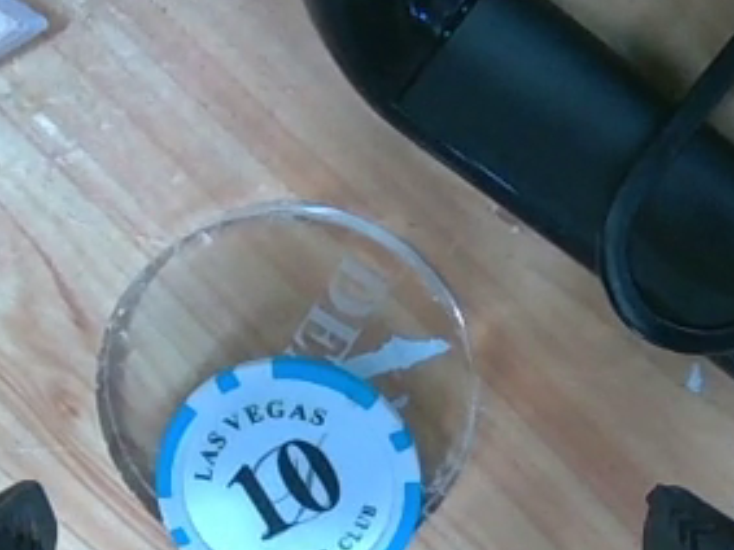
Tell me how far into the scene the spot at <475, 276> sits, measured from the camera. About 169mm from the camera.
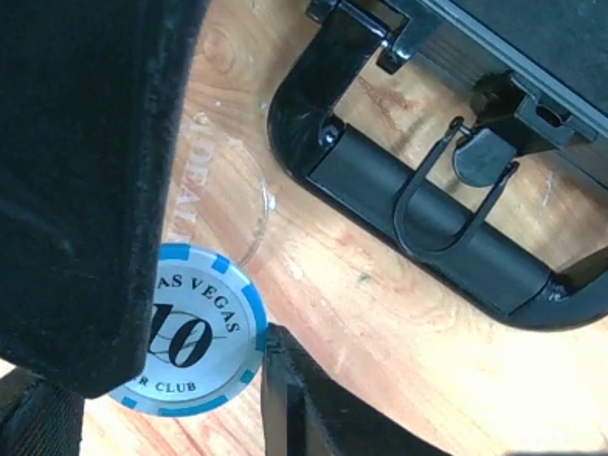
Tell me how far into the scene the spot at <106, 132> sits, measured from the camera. About 74mm from the camera.
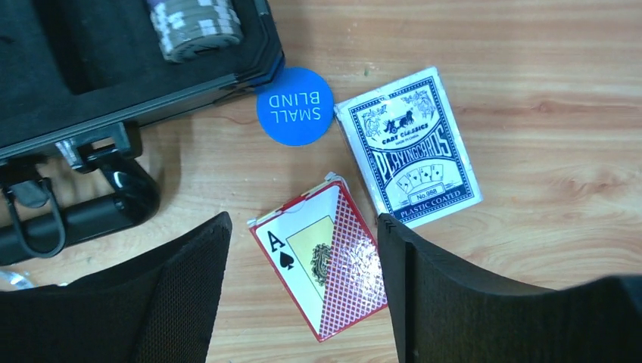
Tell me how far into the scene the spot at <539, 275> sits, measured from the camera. About 231mm from the camera.
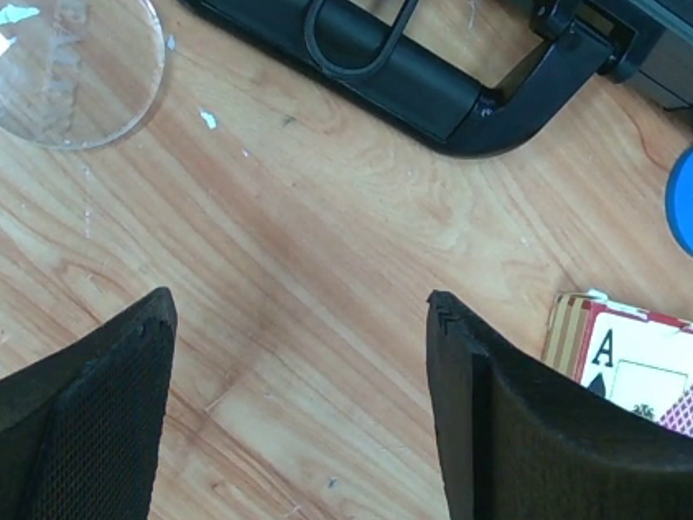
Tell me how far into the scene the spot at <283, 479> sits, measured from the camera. About 238mm from the camera.
